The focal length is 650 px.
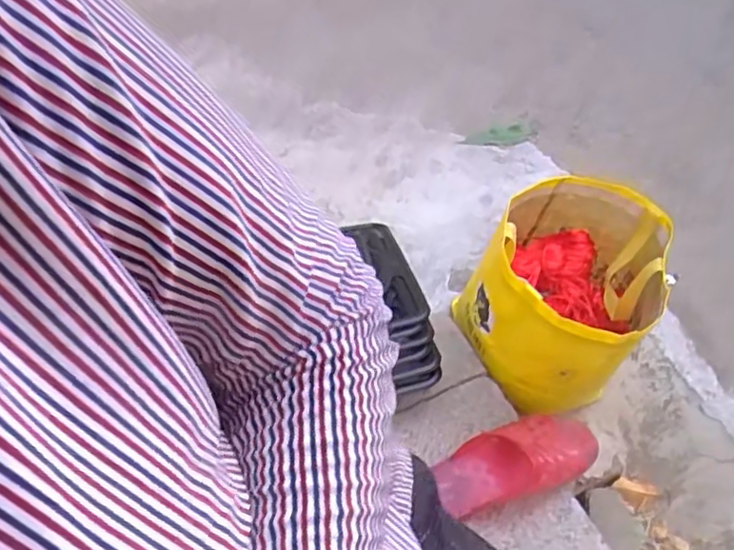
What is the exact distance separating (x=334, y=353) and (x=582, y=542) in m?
0.583

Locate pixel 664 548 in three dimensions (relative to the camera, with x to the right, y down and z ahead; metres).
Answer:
(0.412, 0.379, 0.878)

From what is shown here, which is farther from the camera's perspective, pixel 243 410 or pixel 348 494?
pixel 243 410

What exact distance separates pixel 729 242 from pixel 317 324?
3.348 feet

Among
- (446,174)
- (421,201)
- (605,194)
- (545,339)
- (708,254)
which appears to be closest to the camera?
(545,339)

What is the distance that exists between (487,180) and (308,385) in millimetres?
1109

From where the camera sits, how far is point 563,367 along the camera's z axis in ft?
2.640

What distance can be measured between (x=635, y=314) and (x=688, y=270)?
287 mm

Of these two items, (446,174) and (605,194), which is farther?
(446,174)

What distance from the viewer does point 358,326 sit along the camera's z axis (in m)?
0.295

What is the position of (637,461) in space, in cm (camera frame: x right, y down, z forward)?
(40.3, 27.9, 94.9)

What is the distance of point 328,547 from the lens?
0.803 ft

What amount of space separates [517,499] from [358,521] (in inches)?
22.48

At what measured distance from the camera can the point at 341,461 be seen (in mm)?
263

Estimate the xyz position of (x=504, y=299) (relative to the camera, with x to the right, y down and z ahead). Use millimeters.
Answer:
(171, 30, 805)

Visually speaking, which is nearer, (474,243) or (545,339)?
(545,339)

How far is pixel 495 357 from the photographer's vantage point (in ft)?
2.827

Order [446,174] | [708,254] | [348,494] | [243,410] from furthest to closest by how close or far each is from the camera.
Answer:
[446,174], [708,254], [243,410], [348,494]

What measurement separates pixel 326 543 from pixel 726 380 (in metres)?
0.940

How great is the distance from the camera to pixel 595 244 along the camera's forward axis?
0.943 meters

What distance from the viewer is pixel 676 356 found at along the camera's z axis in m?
1.004

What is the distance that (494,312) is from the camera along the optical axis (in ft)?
2.724

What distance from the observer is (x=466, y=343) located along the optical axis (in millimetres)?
925
